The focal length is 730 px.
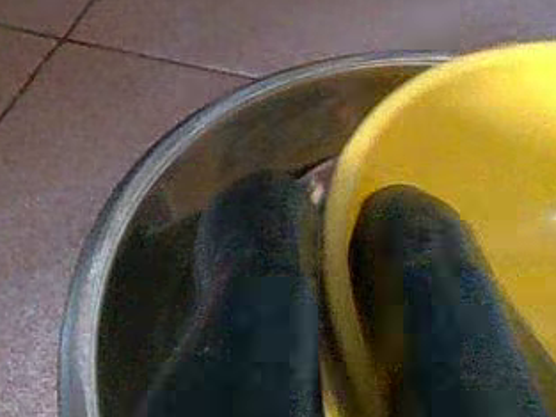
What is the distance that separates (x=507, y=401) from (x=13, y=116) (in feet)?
0.591

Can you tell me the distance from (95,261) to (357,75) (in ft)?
0.307

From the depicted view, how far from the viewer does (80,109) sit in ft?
0.694

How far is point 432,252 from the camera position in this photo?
0.259ft

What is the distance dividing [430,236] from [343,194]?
0.073 ft

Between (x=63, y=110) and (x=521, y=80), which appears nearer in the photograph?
(x=521, y=80)

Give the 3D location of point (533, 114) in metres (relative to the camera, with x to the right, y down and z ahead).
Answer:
(0.051, -0.019, 0.143)

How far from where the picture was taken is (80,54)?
9.03 inches

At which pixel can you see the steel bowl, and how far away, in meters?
(141, 236), 0.157 meters

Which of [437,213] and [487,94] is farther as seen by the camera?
[487,94]

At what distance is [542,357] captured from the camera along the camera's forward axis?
67 millimetres

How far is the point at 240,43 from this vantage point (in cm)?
24.1

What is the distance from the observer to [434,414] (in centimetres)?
6.2

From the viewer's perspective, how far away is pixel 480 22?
0.265m

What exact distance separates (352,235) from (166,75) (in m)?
0.144

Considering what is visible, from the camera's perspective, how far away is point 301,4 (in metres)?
0.261

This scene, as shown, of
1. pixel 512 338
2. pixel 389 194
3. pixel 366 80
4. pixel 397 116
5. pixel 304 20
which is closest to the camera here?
pixel 512 338

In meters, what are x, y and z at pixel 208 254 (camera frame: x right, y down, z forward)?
(-0.008, 0.005, 0.083)
